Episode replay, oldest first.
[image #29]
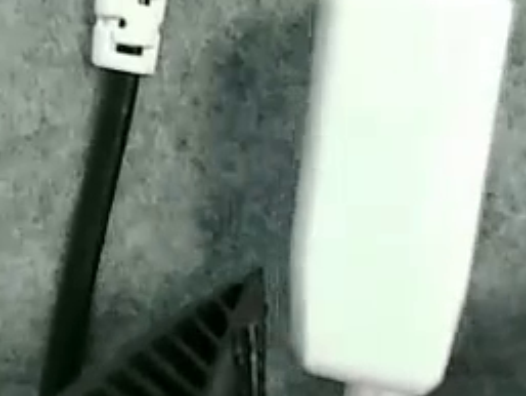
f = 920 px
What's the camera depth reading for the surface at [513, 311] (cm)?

12.8 cm

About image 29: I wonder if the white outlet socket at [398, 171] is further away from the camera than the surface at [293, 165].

No

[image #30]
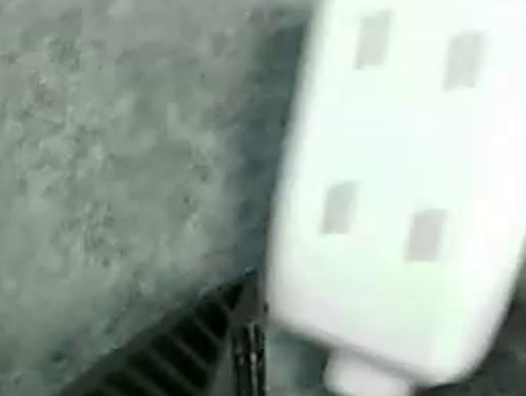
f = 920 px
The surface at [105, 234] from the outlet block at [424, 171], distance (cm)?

5.7 cm

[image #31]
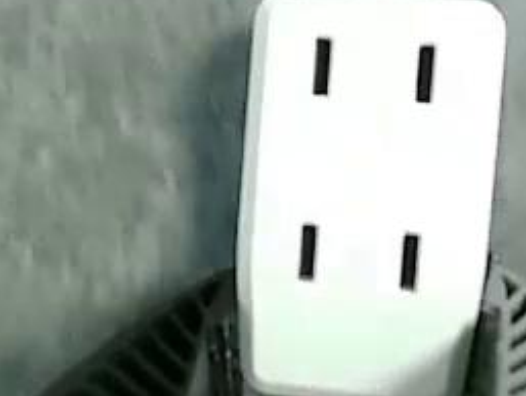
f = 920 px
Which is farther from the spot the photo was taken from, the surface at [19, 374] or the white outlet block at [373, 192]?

The surface at [19, 374]

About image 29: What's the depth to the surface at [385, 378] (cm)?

11.1 cm

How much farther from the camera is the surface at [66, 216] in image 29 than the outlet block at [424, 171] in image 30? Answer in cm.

3.4 cm

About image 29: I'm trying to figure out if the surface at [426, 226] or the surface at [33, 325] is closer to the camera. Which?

The surface at [426, 226]

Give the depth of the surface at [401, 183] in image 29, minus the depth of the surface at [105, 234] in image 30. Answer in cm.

-3.8 cm

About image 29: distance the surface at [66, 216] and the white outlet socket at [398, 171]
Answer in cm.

6.0 cm

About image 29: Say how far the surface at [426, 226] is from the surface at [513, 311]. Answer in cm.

2.8 cm

